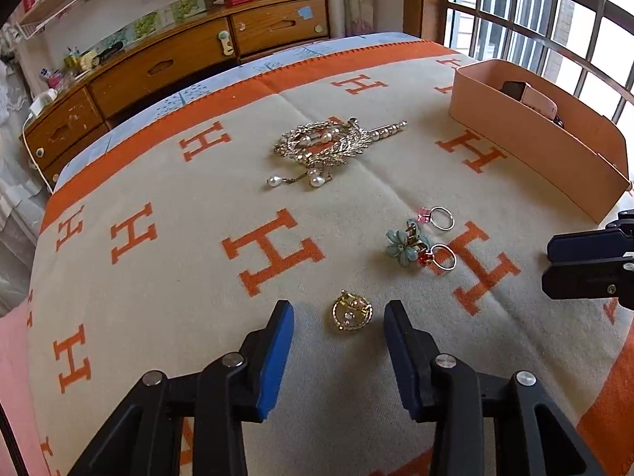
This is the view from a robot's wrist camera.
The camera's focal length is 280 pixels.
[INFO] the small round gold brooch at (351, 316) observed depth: 12.7 cm
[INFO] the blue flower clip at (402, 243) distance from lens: 13.9 cm
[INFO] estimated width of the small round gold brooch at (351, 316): 1.9 cm
